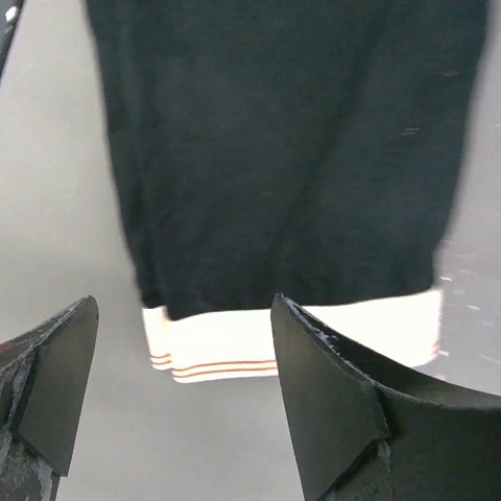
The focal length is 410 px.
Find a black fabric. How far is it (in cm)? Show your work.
Position in the image: (285, 133)
Edge pixels: (112, 159), (460, 159)
Apparent size = 460 - 112 = 348 px
Real size ≈ 16.0 cm
Depth = focal length · real size / apparent size = 410 · 16.0 / 348 = 18.9 cm
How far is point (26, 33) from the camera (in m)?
0.173
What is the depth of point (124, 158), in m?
0.188
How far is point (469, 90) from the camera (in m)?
0.181
